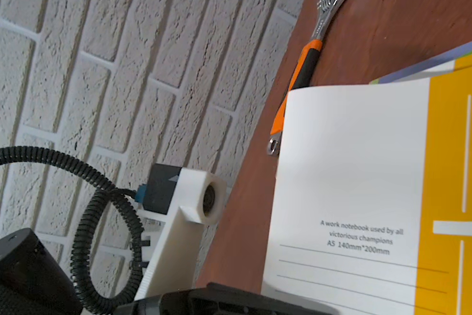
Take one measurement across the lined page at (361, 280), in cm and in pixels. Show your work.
Physical span ≈ 8.4 cm
Endpoints: (265, 268), (416, 287)
Span in pixels = √((416 - 265)² + (287 - 268)²) = 152 px
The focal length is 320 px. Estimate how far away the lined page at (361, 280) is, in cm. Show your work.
Depth = focal length · physical span / span in pixels = 320 · 8.4 / 152 = 17.7 cm
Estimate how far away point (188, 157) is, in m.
0.510
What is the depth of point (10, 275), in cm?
18.6
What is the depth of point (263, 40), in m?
0.487
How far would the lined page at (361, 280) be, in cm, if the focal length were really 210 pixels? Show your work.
Depth = focal length · physical span / span in pixels = 210 · 8.4 / 152 = 11.6 cm
